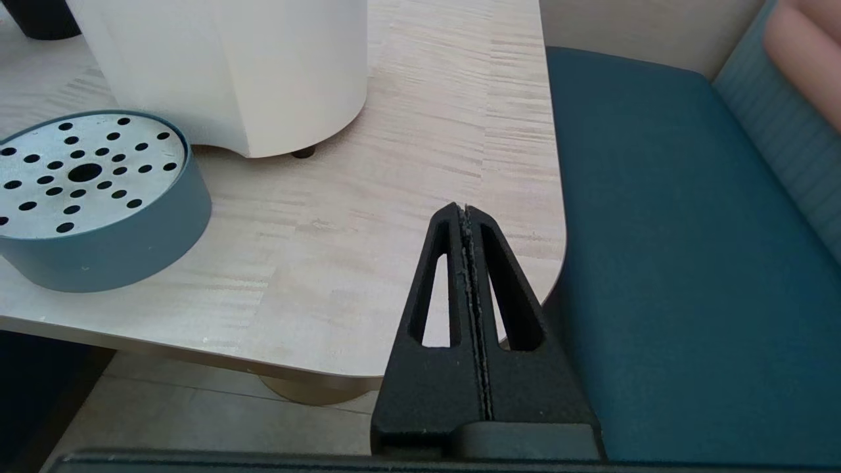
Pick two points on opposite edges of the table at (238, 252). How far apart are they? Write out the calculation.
True size ≈ 42.4 cm
Edges: (56, 338), (550, 105)
Size in the image = √((550 − 56)² + (338 − 105)²) = 546 px
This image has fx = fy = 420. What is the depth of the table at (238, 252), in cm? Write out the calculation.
Depth = focal length × true size / size in the image = 420 × 42.4 / 546 = 32.6 cm
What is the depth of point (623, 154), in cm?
84.9
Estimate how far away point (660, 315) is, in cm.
60.6
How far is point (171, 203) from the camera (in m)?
0.252
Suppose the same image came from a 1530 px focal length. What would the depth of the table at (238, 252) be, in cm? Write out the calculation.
Depth = focal length × true size / size in the image = 1530 × 42.4 / 546 = 118.8 cm
